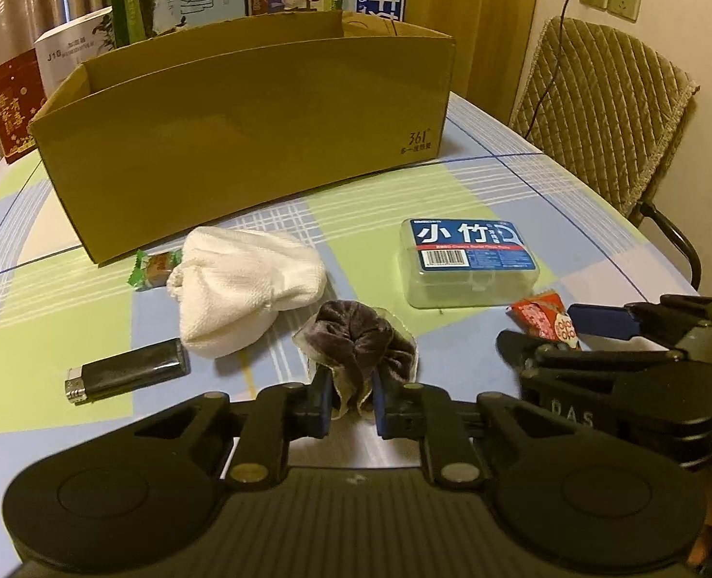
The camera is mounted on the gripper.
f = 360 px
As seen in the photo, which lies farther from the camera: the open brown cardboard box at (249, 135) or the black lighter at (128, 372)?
The open brown cardboard box is deeper.
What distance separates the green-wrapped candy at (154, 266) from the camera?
It's 8.6 inches away.
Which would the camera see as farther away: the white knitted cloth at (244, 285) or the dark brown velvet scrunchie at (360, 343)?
The white knitted cloth is the farther one.
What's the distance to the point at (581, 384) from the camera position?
I'd say 4.5 inches.
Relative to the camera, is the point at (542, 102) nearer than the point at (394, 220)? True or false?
False
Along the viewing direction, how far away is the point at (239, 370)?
It's 7.3 inches away.
